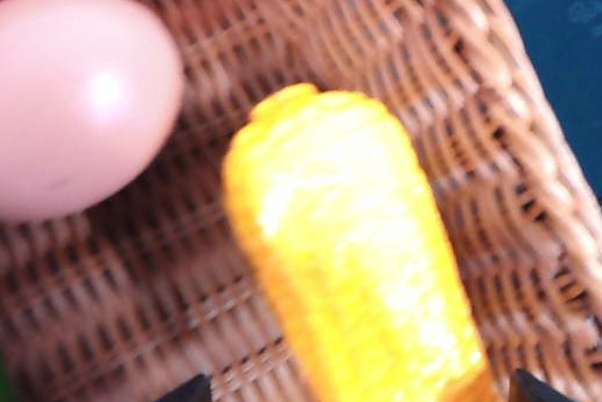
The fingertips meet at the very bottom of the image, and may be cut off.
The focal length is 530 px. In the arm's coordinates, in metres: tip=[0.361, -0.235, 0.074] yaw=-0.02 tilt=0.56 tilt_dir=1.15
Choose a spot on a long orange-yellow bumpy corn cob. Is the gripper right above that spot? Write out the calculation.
Long orange-yellow bumpy corn cob: at (371, 341)
Going straight down, the gripper lands at: (366, 386)
Error right in the image ≈ 0.000 m
Error up in the image ≈ 0.011 m
Image right, in the arm's axes = (cos(yaw), sin(yaw)) = (cos(-0.02), sin(-0.02)) = (1.000, -0.020)
Image up, in the arm's axes = (-sin(yaw), cos(yaw)) = (0.020, 1.000)
Move = error right × image right + error up × image up = 0.000 × (1.000, -0.020) + 0.011 × (0.020, 1.000) = (0.000, 0.011) m
New position = tip + move = (0.361, -0.235) + (0.000, 0.011) = (0.361, -0.224) m
Length of the move = √(0.000² + 0.011²) = 0.011 m
Lined up (within 0.02 m)? 0.011 < 0.02, so yes
